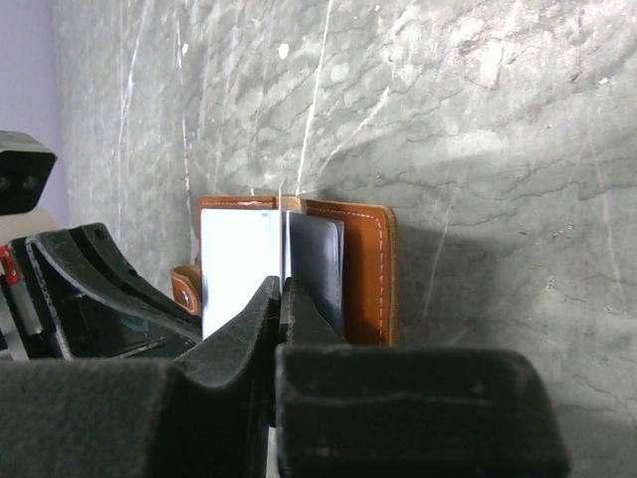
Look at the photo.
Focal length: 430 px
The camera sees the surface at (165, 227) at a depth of 32.5 cm.
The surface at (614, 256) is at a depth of 9.8 cm.
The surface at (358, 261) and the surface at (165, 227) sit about 22.7 cm from each other.
